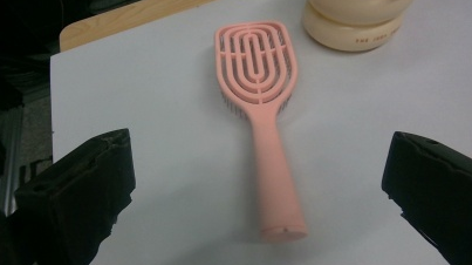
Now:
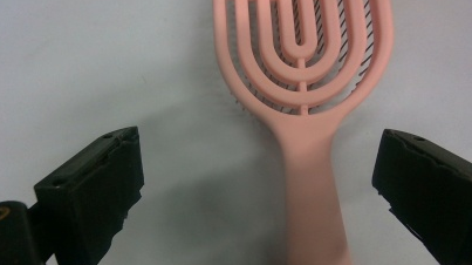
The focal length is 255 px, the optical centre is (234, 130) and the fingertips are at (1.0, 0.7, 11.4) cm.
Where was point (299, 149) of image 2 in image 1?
[259, 119]
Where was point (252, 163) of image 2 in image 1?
[237, 144]
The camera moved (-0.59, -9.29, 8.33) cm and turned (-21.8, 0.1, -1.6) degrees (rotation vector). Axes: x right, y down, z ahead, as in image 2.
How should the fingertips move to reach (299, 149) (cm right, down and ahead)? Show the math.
In image 1: (259, 119)
Lens distortion: small
Corrected for the turn = (259, 119) rotated by (21.8, -0.1, 1.6) degrees = (263, 16)
Disparity in y = 16 − 149 = -133 px
Pixels from centre = 16 − 130 = -114 px
Depth = (focal length × move down − pixels from centre × move ahead) ÷ disparity = (255 × (-9.29) − (-114) × 8.33) ÷ (-133) = (-2368.95 − (-949.62)) ÷ (-133) = -1419.33 ÷ (-133) = 10.7 cm
Right of the camera = (x − centre x) × depth ÷ focal length = (299 − 234) × 10.7 ÷ 255 = 2.7 cm
Down from the camera = (y − centre y) × depth ÷ focal length = (149 − 130) × 10.7 ÷ 255 = 0.8 cm
From the fingertips = (right, down, depth) − fingertips = (2.7, 0.8, 10.7) − (1.0, 0.7, 11.4) = (1.7, 0.1, -0.7) cm
If I closed now, would that point be between the fingertips? yes
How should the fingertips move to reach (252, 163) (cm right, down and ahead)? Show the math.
In image 1: (237, 144)
Lens distortion: small
Corrected for the turn = (237, 144) rotated by (21.8, -0.1, 1.6) degrees = (238, 44)
Disparity in y = 44 − 163 = -119 px
Pixels from centre = 44 − 130 = -86 px
Depth = (focal length × move down − pixels from centre × move ahead) ÷ disparity = (255 × (-9.29) − (-86) × 8.33) ÷ (-119) = (-2368.95 − (-716.38)) ÷ (-119) = -1652.57 ÷ (-119) = 13.9 cm
Right of the camera = (x − centre x) × depth ÷ focal length = (252 − 234) × 13.9 ÷ 255 = 1.0 cm
Down from the camera = (y − centre y) × depth ÷ focal length = (163 − 130) × 13.9 ÷ 255 = 1.8 cm
From the fingertips = (right, down, depth) − fingertips = (1.0, 1.8, 13.9) − (1.0, 0.7, 11.4) = (0.0, 1.1, 2.5) cm
If I closed now, would that point be between the fingertips? no
